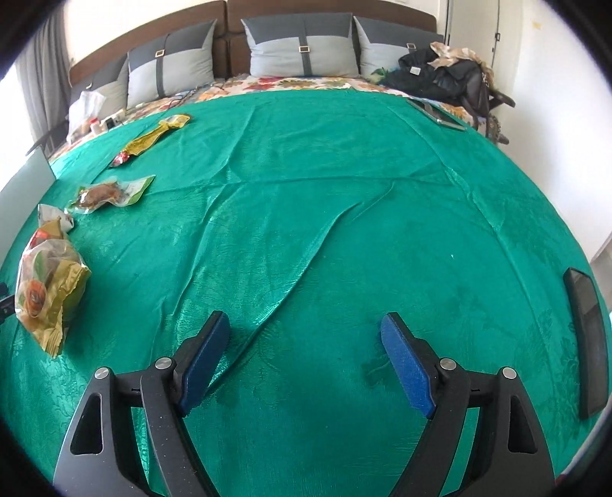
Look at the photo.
### Give me the depth of the spot at pixel (264,308). Use cm. Reply in plain English.
The camera depth at the spot at pixel (264,308) is 12.3 centimeters.

### distance camera the spot at pixel (309,283)
Use cm. Reply in plain English.
The estimated depth of the spot at pixel (309,283) from the camera is 13.2 centimeters.

### which one is more distant the spot at pixel (231,292) or the spot at pixel (451,78)
Reply in plain English.
Of the pair the spot at pixel (231,292) and the spot at pixel (451,78), the one farther out is the spot at pixel (451,78).

### Can you tell how far the spot at pixel (413,248) is from the camera? Use cm. Reply in plain English.
The z-distance from the camera to the spot at pixel (413,248) is 14.7 centimeters.

